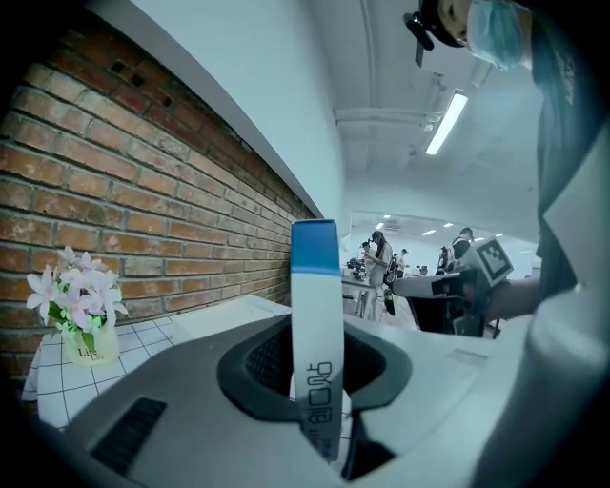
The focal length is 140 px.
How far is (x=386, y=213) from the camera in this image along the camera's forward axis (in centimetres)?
283.2

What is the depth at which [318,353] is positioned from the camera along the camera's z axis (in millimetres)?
72

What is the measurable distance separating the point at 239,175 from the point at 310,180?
0.56 metres

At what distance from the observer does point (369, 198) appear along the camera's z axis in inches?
116.06

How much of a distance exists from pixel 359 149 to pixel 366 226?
9.154 ft

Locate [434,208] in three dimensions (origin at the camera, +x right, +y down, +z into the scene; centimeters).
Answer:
(276.3, -76.5, 247.1)

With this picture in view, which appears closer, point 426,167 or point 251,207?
point 251,207

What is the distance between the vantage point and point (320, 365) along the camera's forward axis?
7.0 cm

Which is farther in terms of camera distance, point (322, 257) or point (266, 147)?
point (266, 147)

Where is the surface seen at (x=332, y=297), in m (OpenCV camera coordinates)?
(0.015, 0.032, 0.080)

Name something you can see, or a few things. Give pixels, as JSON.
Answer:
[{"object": "flowers", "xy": [76, 305]}]

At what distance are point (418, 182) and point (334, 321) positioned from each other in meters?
3.81

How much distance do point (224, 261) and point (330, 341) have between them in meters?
0.60

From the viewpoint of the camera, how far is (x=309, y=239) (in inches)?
3.37

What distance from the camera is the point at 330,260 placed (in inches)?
3.29

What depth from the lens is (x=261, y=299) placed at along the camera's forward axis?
2.257 ft

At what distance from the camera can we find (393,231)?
441.3cm

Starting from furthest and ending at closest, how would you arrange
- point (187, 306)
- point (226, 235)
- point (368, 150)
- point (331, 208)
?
point (368, 150)
point (331, 208)
point (226, 235)
point (187, 306)
